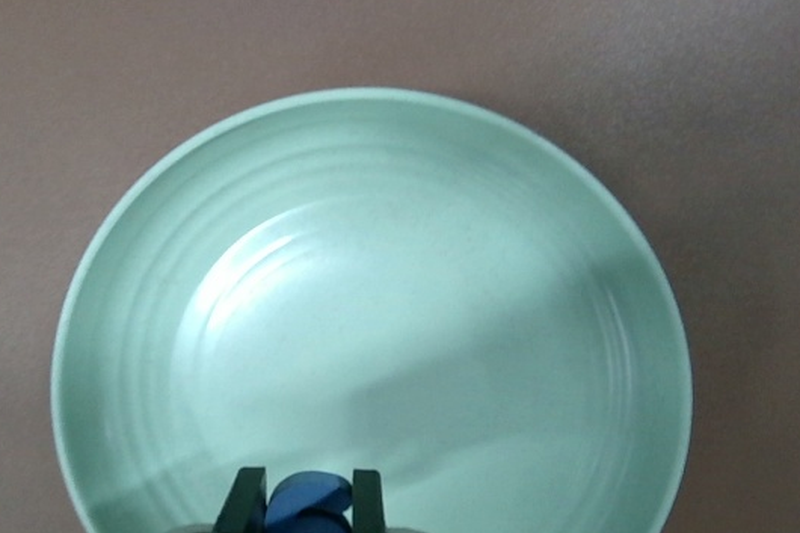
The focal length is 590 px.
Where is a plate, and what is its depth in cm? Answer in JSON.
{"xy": [384, 280], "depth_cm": 19.8}
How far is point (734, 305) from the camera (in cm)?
19.7
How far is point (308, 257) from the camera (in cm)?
19.8
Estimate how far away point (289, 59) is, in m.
0.193
